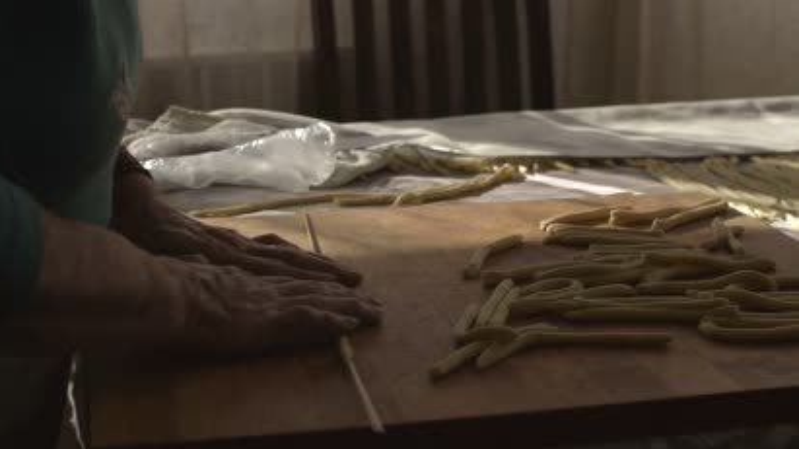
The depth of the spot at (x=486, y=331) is 159.7 centimeters.
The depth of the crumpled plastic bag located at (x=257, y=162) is 235.7 centimeters.
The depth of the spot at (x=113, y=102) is 155.4 centimeters.
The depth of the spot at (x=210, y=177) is 229.6 centimeters.
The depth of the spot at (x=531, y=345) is 160.3 centimeters.
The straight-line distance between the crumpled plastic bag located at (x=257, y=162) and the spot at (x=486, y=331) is 80.2 centimeters.
